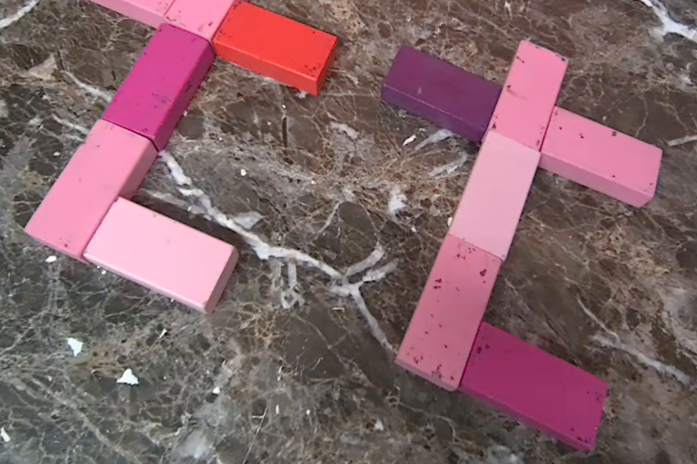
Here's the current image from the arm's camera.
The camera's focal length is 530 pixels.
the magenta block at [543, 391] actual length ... 0.061 m.
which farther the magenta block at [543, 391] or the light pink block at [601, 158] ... The light pink block.
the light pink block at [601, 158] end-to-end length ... 0.060 m.
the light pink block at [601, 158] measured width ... 0.032 m.
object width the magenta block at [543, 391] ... 0.030 m.
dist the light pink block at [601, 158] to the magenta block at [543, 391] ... 0.116 m.
